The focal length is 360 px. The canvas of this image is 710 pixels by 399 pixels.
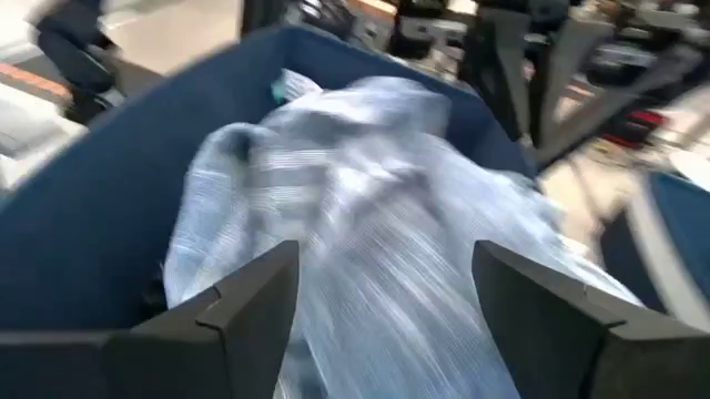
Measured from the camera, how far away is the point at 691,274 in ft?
0.98

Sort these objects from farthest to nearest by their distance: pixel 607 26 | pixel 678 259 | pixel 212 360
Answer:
pixel 678 259, pixel 607 26, pixel 212 360

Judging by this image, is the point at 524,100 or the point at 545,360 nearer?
the point at 545,360

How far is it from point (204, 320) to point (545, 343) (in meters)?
0.07

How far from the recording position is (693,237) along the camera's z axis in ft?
1.41

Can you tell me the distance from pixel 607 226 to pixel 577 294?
447 millimetres

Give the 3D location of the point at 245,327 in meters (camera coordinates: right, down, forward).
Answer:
(-0.020, 0.024, 0.066)

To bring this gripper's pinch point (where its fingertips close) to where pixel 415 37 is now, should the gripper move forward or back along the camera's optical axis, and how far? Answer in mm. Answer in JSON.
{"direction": "forward", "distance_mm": 138}

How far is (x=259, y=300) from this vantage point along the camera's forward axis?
72 mm

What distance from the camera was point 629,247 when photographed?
382 mm

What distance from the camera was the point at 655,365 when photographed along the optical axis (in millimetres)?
51

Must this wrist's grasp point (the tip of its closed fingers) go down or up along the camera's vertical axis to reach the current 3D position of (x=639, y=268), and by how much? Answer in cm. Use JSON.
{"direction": "down", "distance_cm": 5.2}

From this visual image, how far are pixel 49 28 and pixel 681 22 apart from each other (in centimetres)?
61.5

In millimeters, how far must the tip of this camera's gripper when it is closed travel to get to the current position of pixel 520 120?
161

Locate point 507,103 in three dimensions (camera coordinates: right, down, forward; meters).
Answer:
(0.097, -0.061, 0.230)

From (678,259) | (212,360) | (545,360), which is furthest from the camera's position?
(678,259)

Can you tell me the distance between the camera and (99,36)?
1.561 ft

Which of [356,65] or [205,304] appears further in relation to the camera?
[356,65]

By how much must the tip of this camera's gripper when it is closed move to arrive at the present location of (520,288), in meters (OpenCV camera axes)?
(0.027, 0.002, -0.027)

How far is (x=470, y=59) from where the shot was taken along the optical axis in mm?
250

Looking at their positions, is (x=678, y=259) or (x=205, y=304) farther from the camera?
(x=678, y=259)

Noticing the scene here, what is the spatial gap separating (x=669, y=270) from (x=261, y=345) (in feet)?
1.26

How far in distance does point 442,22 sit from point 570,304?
0.22 meters

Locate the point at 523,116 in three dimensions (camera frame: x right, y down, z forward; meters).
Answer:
(0.104, -0.051, 0.223)

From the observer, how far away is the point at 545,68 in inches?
8.66

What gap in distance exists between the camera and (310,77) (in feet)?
1.36

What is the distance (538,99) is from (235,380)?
0.22 meters
